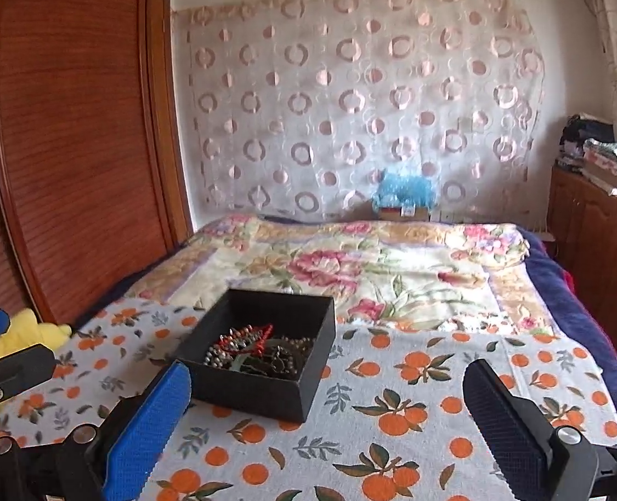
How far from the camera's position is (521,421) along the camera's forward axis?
65mm

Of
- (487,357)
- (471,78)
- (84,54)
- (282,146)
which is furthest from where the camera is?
(282,146)

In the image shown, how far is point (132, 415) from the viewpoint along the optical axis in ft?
0.242

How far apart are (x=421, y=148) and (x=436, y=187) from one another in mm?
262

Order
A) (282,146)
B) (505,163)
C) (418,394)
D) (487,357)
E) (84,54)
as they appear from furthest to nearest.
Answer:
(282,146) → (505,163) → (84,54) → (487,357) → (418,394)

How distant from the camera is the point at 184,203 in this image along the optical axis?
7.740ft

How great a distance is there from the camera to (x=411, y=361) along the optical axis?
0.326 meters

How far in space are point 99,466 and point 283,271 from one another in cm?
109.9

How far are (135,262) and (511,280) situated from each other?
1358 mm

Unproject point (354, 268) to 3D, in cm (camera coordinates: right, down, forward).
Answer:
(15.3, 6.1, 113.1)

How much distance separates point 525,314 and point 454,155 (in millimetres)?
1338

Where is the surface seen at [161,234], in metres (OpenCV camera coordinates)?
(-0.627, -0.075, 1.348)

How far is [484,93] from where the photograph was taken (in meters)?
1.633

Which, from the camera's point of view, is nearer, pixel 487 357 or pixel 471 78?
pixel 487 357

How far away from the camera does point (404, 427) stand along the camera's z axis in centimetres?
25.3

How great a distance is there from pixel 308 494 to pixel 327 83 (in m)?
2.044

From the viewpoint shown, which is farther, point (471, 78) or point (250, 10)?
point (250, 10)

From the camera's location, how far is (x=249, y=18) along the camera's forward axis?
1.777 m

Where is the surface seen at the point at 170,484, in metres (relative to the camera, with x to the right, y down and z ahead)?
(-0.117, 0.189, 0.211)

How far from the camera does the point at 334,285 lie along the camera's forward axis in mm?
1038

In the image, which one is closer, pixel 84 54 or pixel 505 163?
pixel 84 54

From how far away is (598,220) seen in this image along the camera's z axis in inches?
47.65

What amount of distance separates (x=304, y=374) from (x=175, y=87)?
2381 mm
